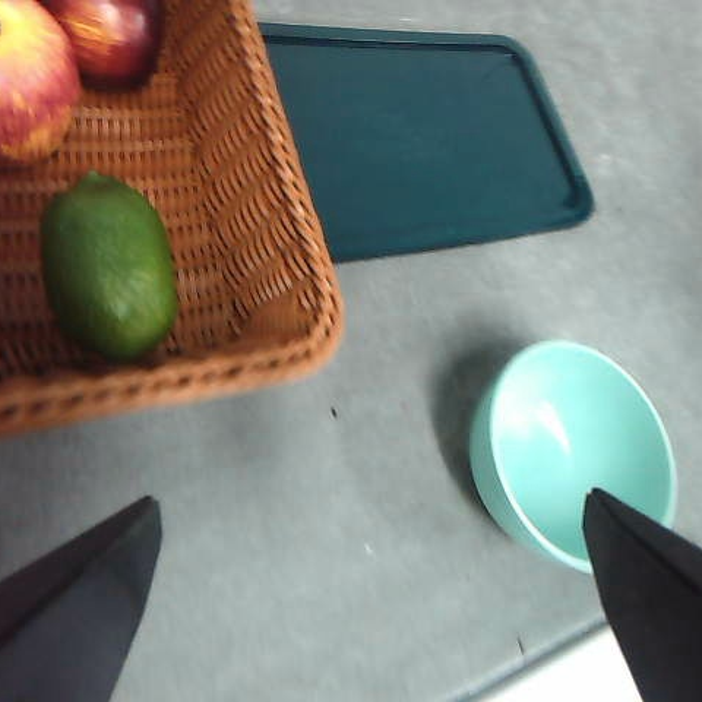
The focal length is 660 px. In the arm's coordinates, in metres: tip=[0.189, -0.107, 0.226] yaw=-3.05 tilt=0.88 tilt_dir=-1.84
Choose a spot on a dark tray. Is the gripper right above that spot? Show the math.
Dark tray: at (414, 138)
Spot straight below the gripper: (197, 605)
Offset right in the image ≈ 0.107 m
Offset up in the image ≈ 0.295 m
Image right, in the arm's axes = (cos(yaw), sin(yaw)) = (cos(-3.05), sin(-3.05)) = (-0.996, -0.091)
Image up, in the arm's axes = (-sin(yaw), cos(yaw)) = (0.091, -0.996)
Move = offset right × image right + offset up × image up = 0.107 × (-0.996, -0.091) + 0.295 × (0.091, -0.996) = (-0.080, -0.304) m
Target = tip + move = (0.189, -0.107) + (-0.080, -0.304) = (0.109, -0.411) m
Distance to move = √((-0.080)² + (-0.304)²) = 0.314 m
Lined up (within 0.02 m)? 0.314 ≥ 0.02, so no
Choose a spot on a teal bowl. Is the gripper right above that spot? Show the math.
Teal bowl: at (574, 449)
Spot straight below the gripper: (197, 605)
Offset right in the image ≈ 0.220 m
Offset up in the image ≈ 0.096 m
Image right, in the arm's axes = (cos(yaw), sin(yaw)) = (cos(-3.05), sin(-3.05)) = (-0.996, -0.091)
Image up, in the arm's axes = (-sin(yaw), cos(yaw)) = (0.091, -0.996)
Move = offset right × image right + offset up × image up = 0.220 × (-0.996, -0.091) + 0.096 × (0.091, -0.996) = (-0.210, -0.116) m
Target = tip + move = (0.189, -0.107) + (-0.210, -0.116) = (-0.021, -0.223) m
Distance to move = √((-0.210)² + (-0.116)²) = 0.240 m
Lined up (within 0.02 m)? 0.240 ≥ 0.02, so no
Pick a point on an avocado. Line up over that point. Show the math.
Avocado: at (110, 263)
Spot straight below the gripper: (197, 605)
Offset right in the image ≈ -0.059 m
Offset up in the image ≈ 0.120 m
Image right, in the arm's axes = (cos(yaw), sin(yaw)) = (cos(-3.05), sin(-3.05)) = (-0.996, -0.091)
Image up, in the arm's axes = (-sin(yaw), cos(yaw)) = (0.091, -0.996)
Move = offset right × image right + offset up × image up = -0.059 × (-0.996, -0.091) + 0.120 × (0.091, -0.996) = (0.070, -0.114) m
Target = tip + move = (0.189, -0.107) + (0.070, -0.114) = (0.259, -0.221) m
Distance to move = √(0.070² + (-0.114)²) = 0.134 m
Lined up before moving (within 0.02 m)? 0.134 ≥ 0.02, so no
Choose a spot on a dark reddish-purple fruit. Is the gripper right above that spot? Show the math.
Dark reddish-purple fruit: at (110, 34)
Spot straight below the gripper: (197, 605)
Offset right in the image ≈ -0.078 m
Offset up in the image ≈ 0.237 m
Image right, in the arm's axes = (cos(yaw), sin(yaw)) = (cos(-3.05), sin(-3.05)) = (-0.996, -0.091)
Image up, in the arm's axes = (-sin(yaw), cos(yaw)) = (0.091, -0.996)
Move = offset right × image right + offset up × image up = -0.078 × (-0.996, -0.091) + 0.237 × (0.091, -0.996) = (0.099, -0.229) m
Target = tip + move = (0.189, -0.107) + (0.099, -0.229) = (0.288, -0.336) m
Distance to move = √(0.099² + (-0.229)²) = 0.249 m
Lined up (within 0.02 m)? 0.249 ≥ 0.02, so no
